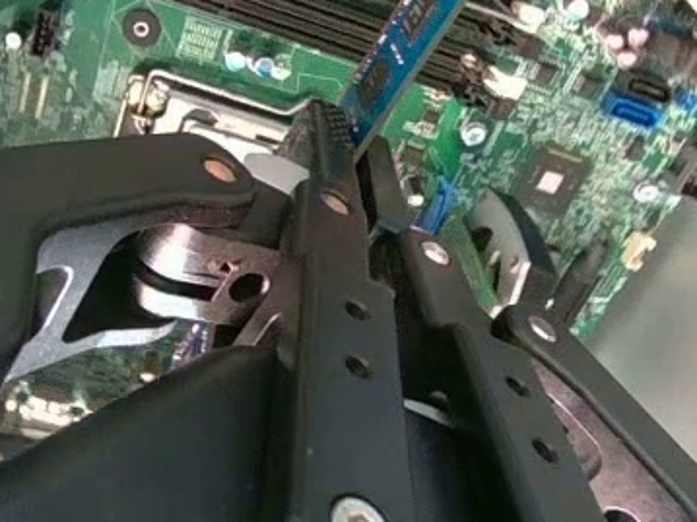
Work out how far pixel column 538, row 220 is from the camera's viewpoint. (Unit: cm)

28.2 centimeters

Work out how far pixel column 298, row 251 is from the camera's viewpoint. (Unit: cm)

10.5 centimeters

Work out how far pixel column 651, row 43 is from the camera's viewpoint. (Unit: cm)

23.6 centimeters

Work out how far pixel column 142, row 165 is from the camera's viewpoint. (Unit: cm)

10.4 centimeters

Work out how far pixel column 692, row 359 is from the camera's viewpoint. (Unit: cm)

26.5 centimeters

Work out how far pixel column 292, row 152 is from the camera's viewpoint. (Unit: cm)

15.0 centimeters

